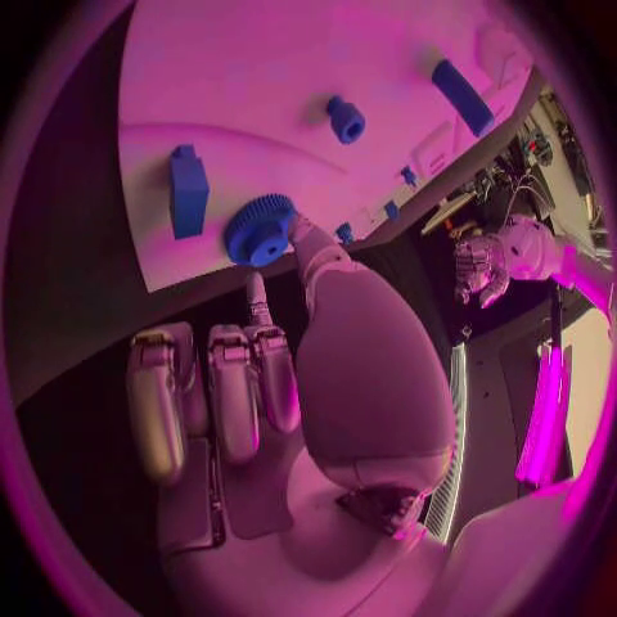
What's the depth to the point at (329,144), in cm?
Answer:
I'd say 8 centimeters.
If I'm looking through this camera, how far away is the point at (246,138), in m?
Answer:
The point at (246,138) sits about 0.06 meters away.
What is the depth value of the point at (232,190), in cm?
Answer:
9 centimeters from the camera.
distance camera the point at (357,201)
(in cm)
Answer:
Estimated at 19 centimeters.
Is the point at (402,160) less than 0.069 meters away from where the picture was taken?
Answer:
No
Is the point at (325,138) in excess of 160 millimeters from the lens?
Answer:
No
